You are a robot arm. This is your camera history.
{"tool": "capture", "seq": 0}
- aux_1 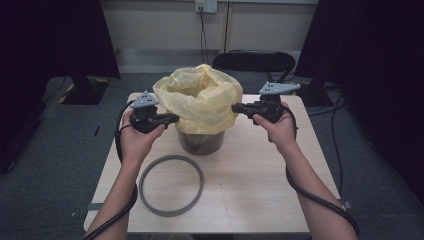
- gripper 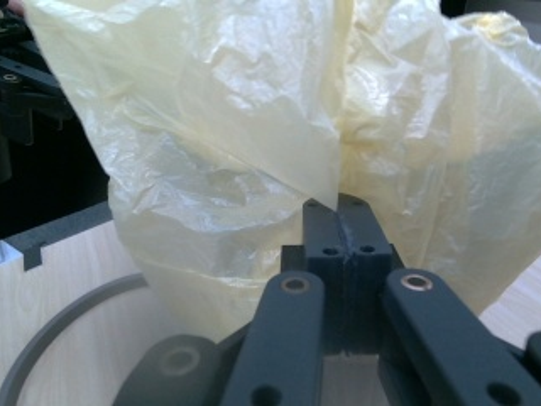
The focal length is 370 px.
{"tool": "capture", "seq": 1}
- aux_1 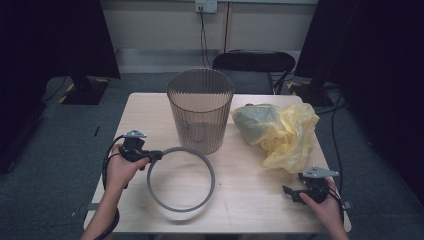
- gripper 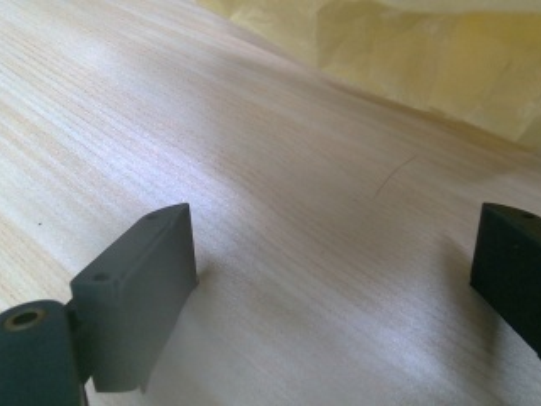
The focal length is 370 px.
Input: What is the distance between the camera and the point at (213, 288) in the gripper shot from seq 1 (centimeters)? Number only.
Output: 10.4
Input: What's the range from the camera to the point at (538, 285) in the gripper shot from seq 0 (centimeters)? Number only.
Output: 34.8
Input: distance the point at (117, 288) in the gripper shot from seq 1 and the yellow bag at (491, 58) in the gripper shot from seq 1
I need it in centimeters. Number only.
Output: 13.7
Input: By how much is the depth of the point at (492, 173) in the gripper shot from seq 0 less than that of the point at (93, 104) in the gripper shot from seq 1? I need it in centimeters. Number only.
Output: 2.4
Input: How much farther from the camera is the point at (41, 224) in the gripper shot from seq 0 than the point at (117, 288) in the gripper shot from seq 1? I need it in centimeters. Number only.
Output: 140.0
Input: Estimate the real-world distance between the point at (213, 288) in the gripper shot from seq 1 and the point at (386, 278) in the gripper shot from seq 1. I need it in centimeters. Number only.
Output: 4.8
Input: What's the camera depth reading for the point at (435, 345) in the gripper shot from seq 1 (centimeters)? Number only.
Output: 9.1
